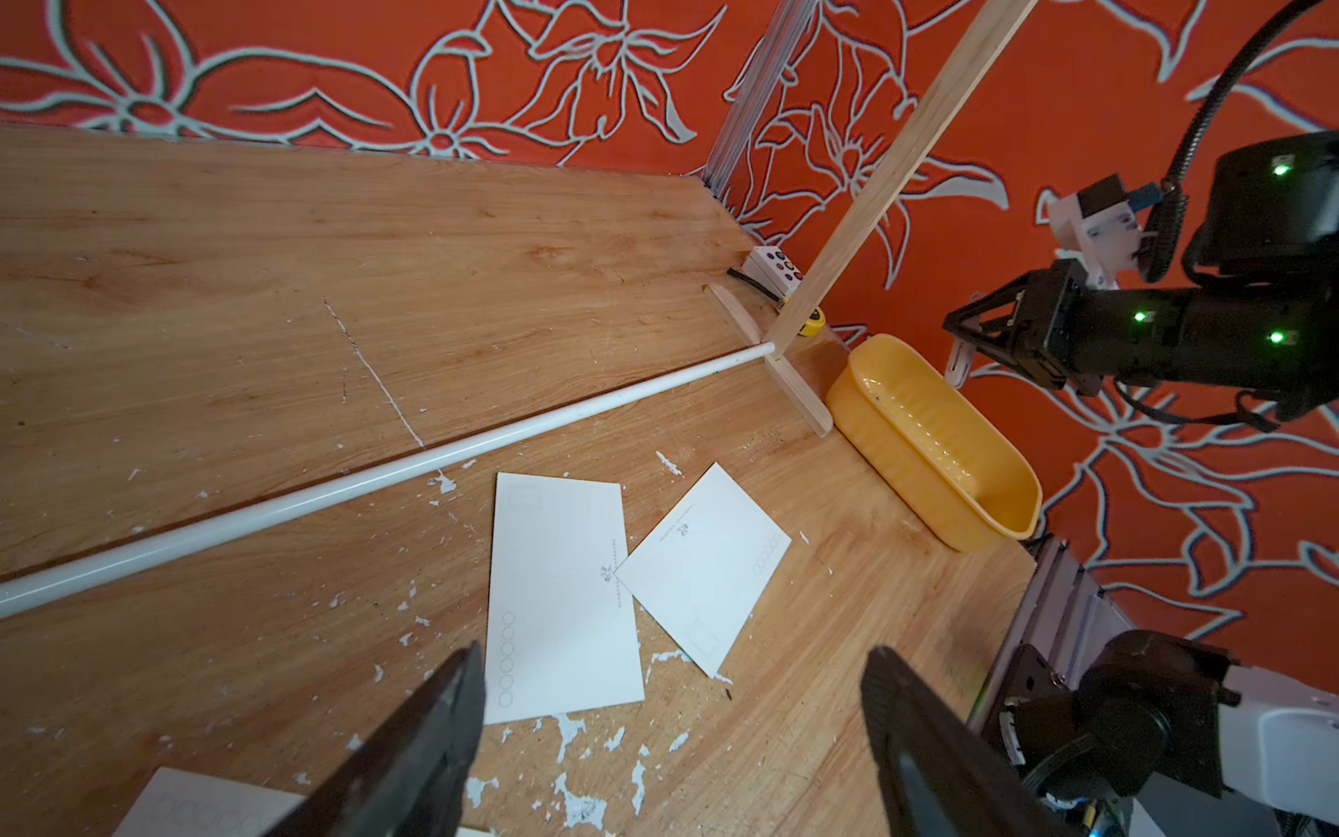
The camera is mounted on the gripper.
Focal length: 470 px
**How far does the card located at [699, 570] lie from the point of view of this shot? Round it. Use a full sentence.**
The range from the camera to the card located at [699, 570] is 36 cm.

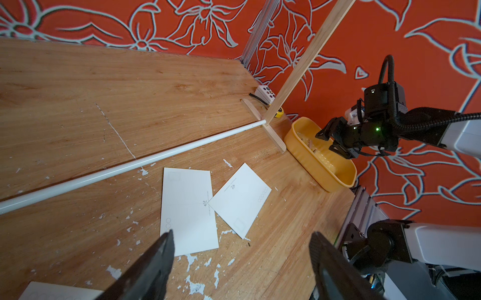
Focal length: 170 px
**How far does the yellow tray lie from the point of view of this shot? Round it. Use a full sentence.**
The range from the camera to the yellow tray is 49 cm.

